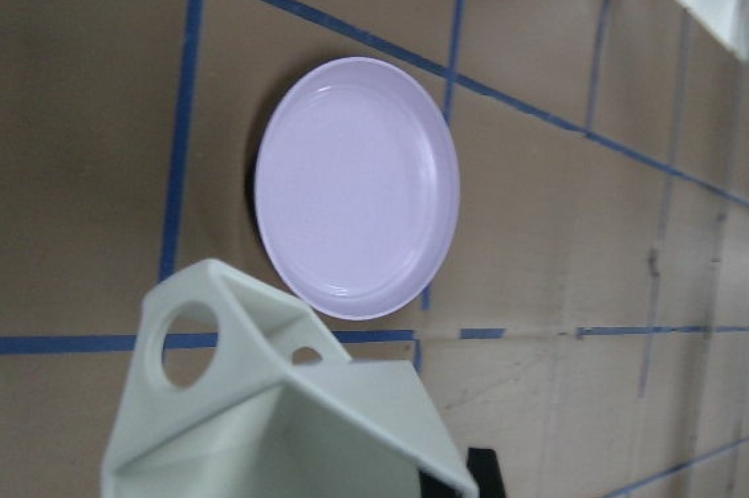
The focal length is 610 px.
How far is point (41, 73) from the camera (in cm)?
33.1
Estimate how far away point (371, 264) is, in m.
0.50
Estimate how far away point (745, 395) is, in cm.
129.0
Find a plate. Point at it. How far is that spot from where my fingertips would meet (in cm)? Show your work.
Where the fingertips would meet: pixel (463, 479), depth ≈ 16.0 cm
Plate: pixel (357, 184), depth ≈ 48.4 cm
Ahead = object depth − fingertip depth = 48.4 − 16.0 = 32.4 cm
Right of the fingertips ≈ -6.0 cm
Down from the fingertips ≈ -11.5 cm
Total distance = √(ahead² + right² + down²) = √(32.4² + (-6.0)² + (-11.5)²) = 34.9 cm
